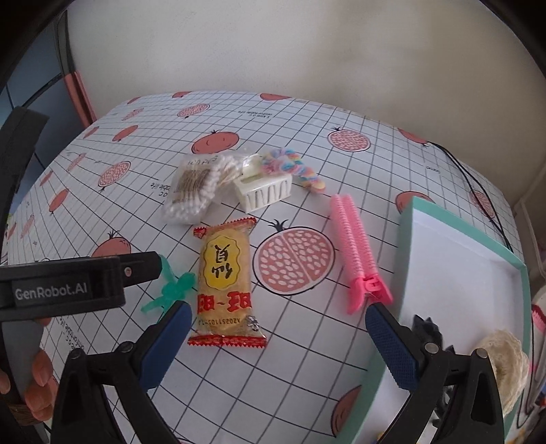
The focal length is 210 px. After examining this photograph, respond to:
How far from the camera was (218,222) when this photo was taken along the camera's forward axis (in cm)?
20.0

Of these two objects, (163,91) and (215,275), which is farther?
(163,91)

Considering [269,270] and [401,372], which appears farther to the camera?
[269,270]

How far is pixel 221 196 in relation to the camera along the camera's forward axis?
0.716ft

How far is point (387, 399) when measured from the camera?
4.31 inches

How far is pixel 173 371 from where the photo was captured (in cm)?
12.7

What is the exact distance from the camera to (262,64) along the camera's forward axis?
37.2 cm

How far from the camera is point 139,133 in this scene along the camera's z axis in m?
0.33

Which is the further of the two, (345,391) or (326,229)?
(326,229)

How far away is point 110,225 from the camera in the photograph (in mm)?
204

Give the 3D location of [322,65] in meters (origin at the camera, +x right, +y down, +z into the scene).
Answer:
(0.099, -0.377, 0.325)

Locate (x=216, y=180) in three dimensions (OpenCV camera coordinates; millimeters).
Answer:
(-53, -54, 177)

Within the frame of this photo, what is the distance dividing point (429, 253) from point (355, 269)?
101 millimetres

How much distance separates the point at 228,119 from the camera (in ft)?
1.05

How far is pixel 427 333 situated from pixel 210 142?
13.47 inches

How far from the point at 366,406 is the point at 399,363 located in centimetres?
6.0

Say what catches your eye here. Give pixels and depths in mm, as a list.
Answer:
- teal-rimmed white box (454, 266): 163 mm
- glossy yellow snack packet (225, 283): 140 mm
- pastel twisted candy strip (297, 167): 169 mm
- white slatted plastic basket (264, 191): 188 mm
- ridged pink hair clip (357, 251): 155 mm

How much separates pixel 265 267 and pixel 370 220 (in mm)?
117
